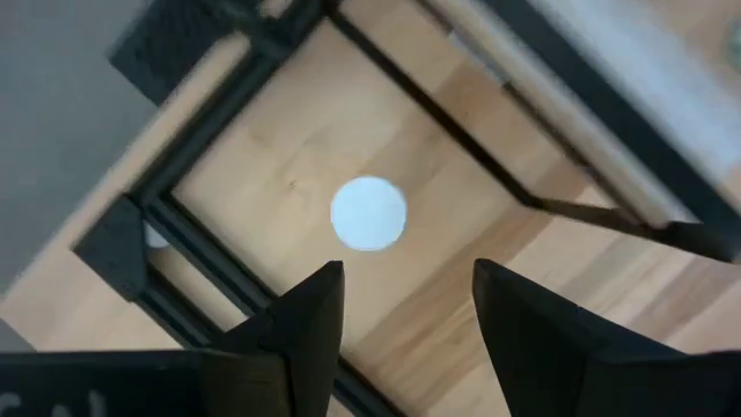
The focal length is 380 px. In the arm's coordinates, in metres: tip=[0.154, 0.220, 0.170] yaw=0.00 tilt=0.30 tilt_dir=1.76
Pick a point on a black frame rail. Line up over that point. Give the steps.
Black frame rail: at (111, 248)
Going straight down, the gripper lands at: (403, 234)
Error right in the picture: about -0.212 m
Error up in the picture: about -0.017 m
Picture right, in the arm's axes = (cos(yaw), sin(yaw)) = (cos(0.00), sin(0.00)) = (1.000, 0.000)
Picture up, in the arm's axes = (-sin(yaw), cos(yaw)) = (0.000, 1.000)
Move = error right * picture right + error up * picture up = -0.212 * (1.000, 0.000) + (-0.017) * (0.000, 1.000) = (-0.212, -0.017) m
New position = tip + move = (0.154, 0.220) + (-0.212, -0.017) = (-0.058, 0.203) m
Length of the move = sqrt((-0.212)^2 + (-0.017)^2) = 0.213 m
Lined up to begin with (within 0.02 m)? 0.213 >= 0.02, so no
